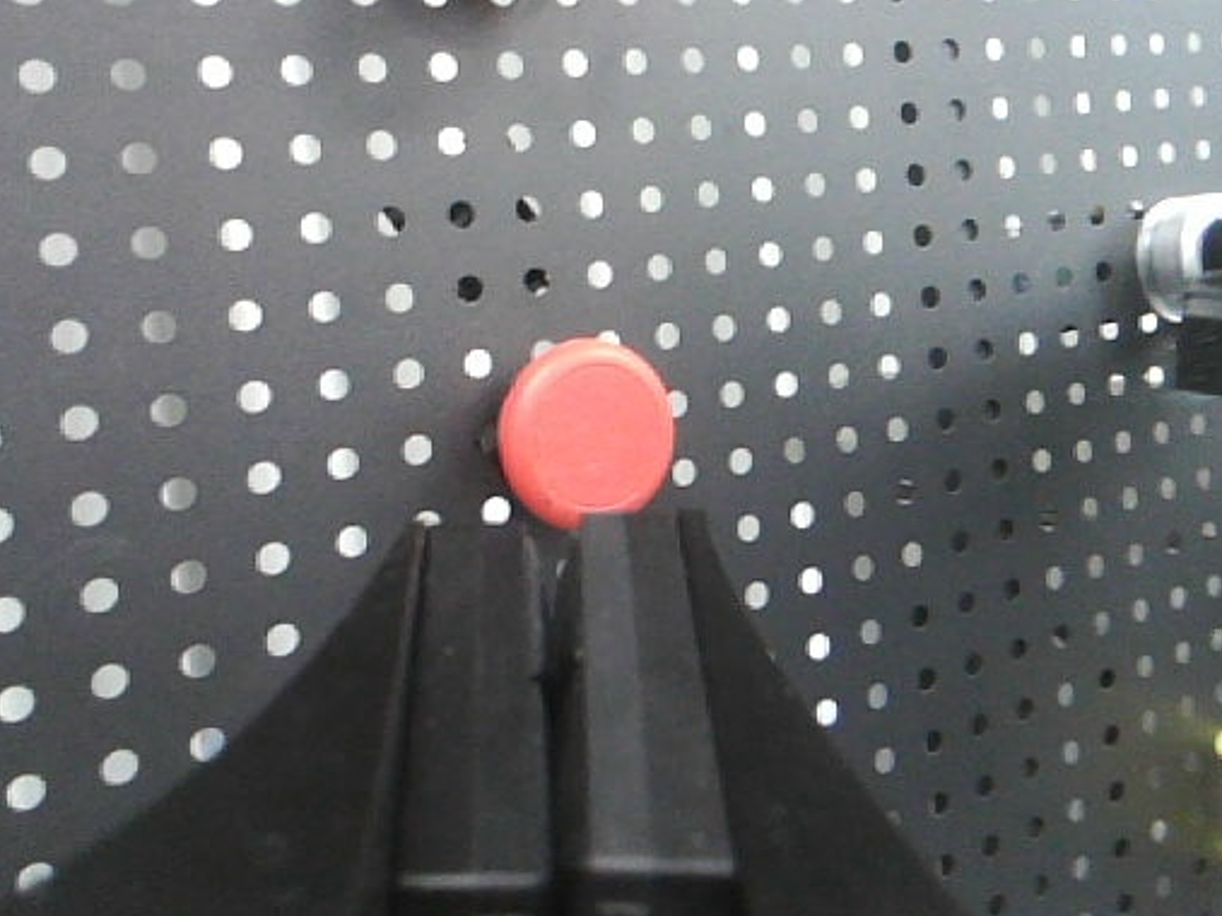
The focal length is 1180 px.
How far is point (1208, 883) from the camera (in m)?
0.347
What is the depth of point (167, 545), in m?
0.223
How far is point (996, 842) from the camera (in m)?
0.317
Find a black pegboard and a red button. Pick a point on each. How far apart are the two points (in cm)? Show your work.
Black pegboard: pixel (835, 143), depth ≈ 29.2 cm
Red button: pixel (584, 432), depth ≈ 23.9 cm
Gap across the image ≈ 9.1 cm
Depth gap = 29.2 - 23.9 = 5.3 cm
Total distance = sqrt(gap across the image^2 + depth gap^2) = sqrt(9.1^2 + 5.3^2) = 10.5 cm
